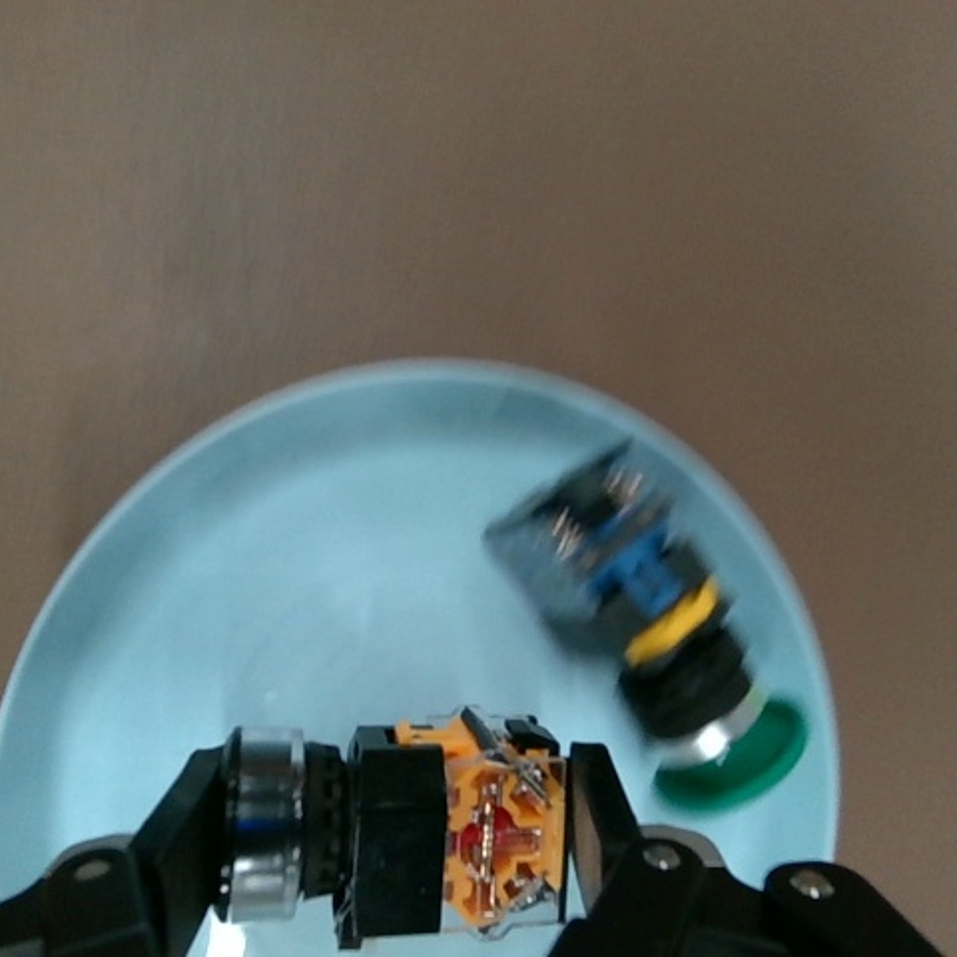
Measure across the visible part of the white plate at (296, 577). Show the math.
Actual size: about 17.2 cm
Opposite edges: (29, 634), (809, 618)
Size in the image = sqrt((809 - 29)^2 + (634 - 618)^2) = 780 px
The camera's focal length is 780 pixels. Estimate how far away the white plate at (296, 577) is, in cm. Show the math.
Depth = focal length * actual size / size in the image = 780 * 17.2 / 780 = 17.2 cm
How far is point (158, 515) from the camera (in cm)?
16.5
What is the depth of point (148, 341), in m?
0.182
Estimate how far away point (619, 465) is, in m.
0.165
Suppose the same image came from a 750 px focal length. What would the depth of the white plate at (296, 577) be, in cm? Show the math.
Depth = focal length * actual size / size in the image = 750 * 17.2 / 780 = 16.5 cm
